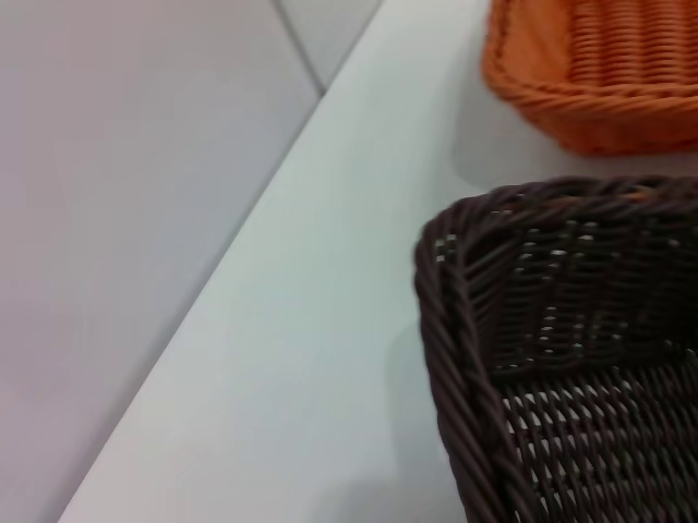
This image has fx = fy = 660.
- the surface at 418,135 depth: 47.5 cm
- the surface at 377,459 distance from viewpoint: 36.2 cm
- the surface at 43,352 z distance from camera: 38.4 cm
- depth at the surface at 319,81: 51.7 cm
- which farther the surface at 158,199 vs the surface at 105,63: the surface at 158,199
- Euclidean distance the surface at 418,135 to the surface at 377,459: 23.1 cm
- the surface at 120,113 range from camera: 37.1 cm
